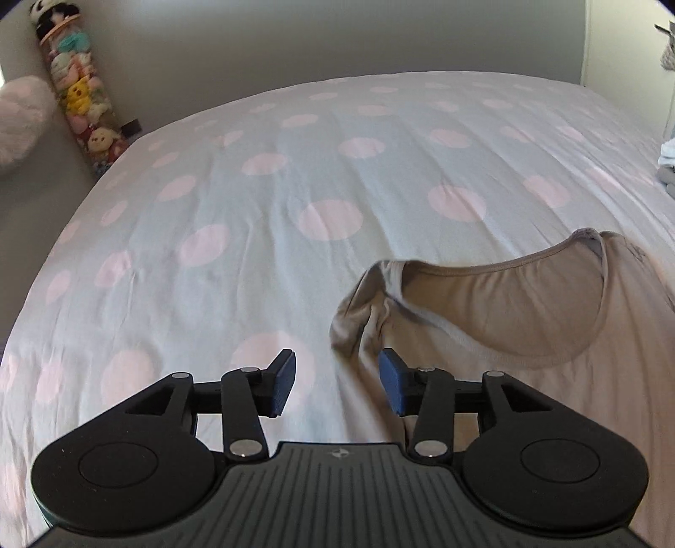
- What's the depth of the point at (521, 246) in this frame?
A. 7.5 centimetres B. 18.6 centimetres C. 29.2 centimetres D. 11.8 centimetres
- C
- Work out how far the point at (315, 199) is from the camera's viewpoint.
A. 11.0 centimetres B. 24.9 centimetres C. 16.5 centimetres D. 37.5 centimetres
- D
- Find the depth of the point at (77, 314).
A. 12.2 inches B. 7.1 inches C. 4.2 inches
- A
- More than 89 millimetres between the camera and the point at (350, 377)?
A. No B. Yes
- B
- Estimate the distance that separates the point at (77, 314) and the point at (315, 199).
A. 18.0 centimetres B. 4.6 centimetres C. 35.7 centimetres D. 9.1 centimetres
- C
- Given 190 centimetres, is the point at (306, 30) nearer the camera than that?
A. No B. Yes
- B
